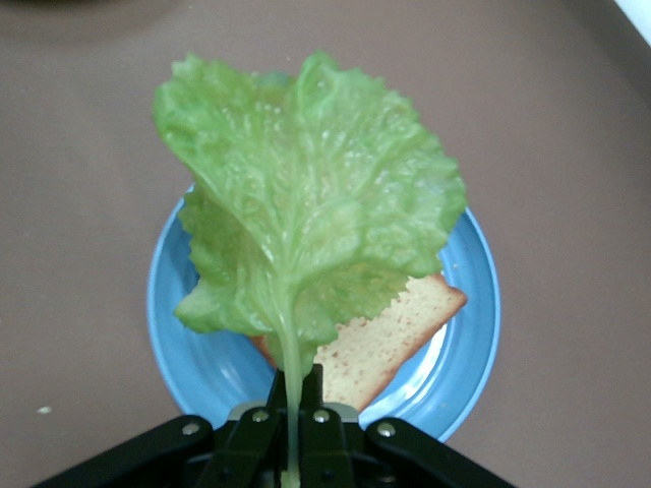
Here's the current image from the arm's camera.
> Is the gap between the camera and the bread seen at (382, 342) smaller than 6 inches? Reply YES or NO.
NO
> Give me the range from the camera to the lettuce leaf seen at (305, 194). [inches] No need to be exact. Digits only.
5
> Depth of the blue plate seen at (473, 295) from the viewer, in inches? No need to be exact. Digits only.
10
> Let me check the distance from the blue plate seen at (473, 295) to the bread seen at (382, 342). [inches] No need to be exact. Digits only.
3
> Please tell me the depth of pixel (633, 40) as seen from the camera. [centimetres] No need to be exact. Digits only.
37
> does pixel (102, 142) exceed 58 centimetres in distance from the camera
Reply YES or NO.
NO
